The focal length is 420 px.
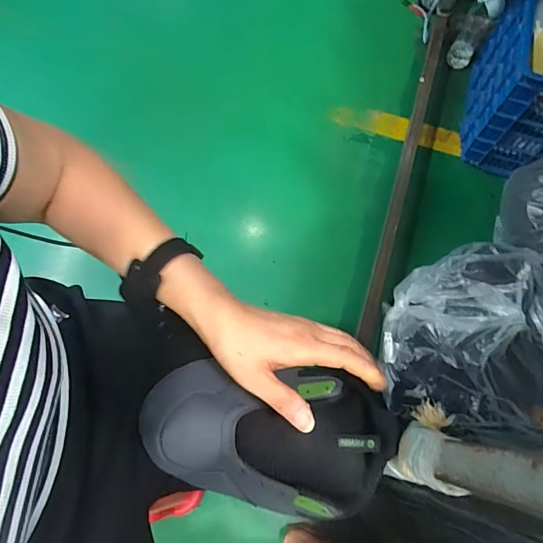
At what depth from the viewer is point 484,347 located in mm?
712

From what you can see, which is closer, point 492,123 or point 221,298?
point 221,298

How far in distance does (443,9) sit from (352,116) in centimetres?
39.1

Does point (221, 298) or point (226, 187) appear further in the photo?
point (226, 187)

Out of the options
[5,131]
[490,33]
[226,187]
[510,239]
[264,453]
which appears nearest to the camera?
[5,131]

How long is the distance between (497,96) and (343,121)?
38.1 centimetres

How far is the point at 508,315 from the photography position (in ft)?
2.493

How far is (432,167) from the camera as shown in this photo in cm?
114.6

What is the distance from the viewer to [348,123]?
1.145m

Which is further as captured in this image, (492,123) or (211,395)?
(492,123)

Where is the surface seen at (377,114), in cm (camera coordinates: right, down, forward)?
(29.1, -43.0, 113.7)

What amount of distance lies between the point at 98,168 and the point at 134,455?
0.949 feet

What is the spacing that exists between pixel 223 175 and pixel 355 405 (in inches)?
46.19

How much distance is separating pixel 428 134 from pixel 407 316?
594 millimetres

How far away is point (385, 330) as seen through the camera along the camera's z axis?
2.785 ft

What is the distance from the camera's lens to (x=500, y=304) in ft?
2.550

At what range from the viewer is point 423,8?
1235 millimetres

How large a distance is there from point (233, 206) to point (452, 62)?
2.584 feet

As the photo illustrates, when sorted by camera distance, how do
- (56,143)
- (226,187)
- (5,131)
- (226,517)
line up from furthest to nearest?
(226,187), (226,517), (56,143), (5,131)

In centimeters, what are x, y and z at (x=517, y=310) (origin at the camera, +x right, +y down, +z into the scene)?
(45.5, 7.2, 76.6)

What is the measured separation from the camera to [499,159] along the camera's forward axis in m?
1.053

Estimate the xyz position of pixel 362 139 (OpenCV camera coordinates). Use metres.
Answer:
(0.248, -0.362, 1.138)

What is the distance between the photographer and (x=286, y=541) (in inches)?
29.52
